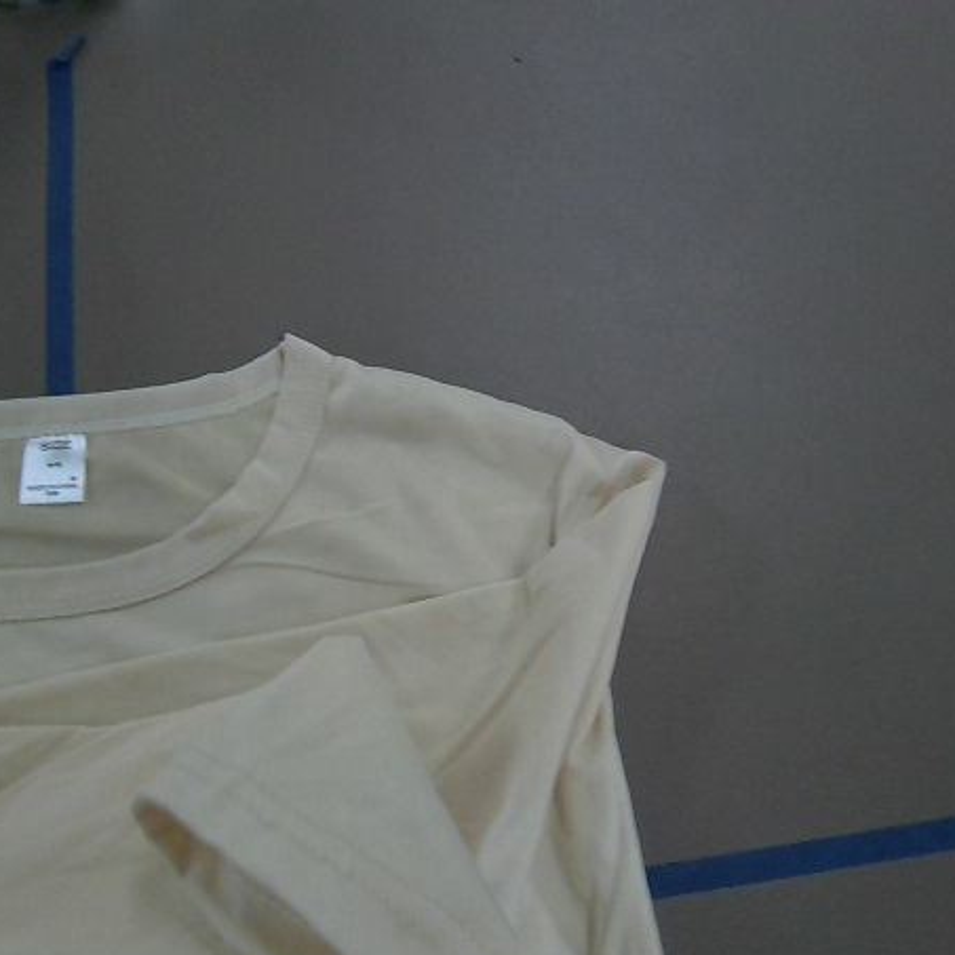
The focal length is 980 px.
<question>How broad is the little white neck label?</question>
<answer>2.2 cm</answer>
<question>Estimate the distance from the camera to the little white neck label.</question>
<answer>Around 34.4 cm.</answer>
